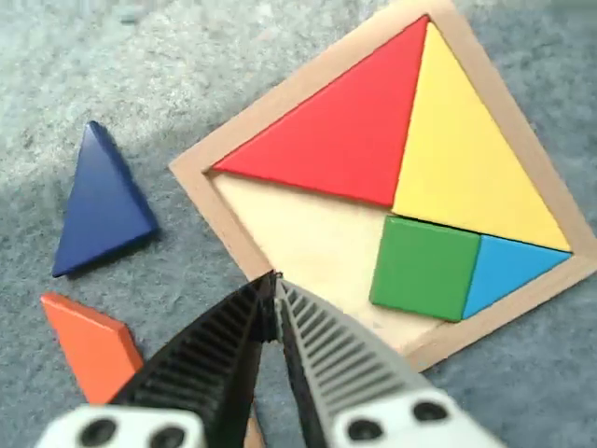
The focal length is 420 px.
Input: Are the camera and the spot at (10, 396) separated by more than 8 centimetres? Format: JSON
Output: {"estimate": true}
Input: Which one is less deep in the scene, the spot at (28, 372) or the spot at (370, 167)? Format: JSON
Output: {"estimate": "spot at (370, 167)"}
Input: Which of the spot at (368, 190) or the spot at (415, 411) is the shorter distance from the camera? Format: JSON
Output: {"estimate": "spot at (415, 411)"}
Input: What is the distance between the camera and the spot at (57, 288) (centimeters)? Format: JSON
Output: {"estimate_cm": 17.9}
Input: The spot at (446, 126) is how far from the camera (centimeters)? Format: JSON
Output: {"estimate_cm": 15.4}
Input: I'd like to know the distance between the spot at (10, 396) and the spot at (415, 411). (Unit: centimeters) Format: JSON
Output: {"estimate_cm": 19.1}
